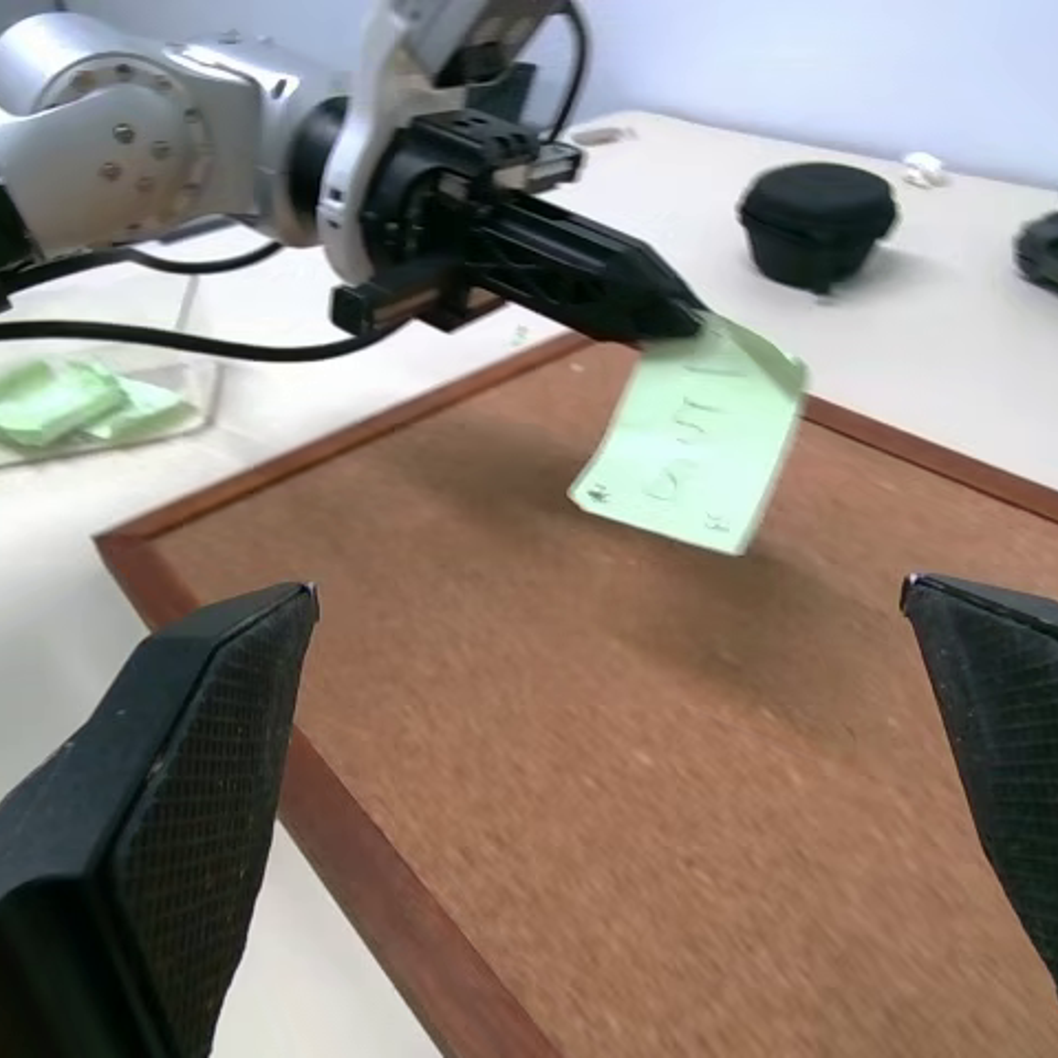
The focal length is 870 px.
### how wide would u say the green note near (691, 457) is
roughly 5.3 centimeters

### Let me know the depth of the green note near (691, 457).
24.9 centimeters or so.

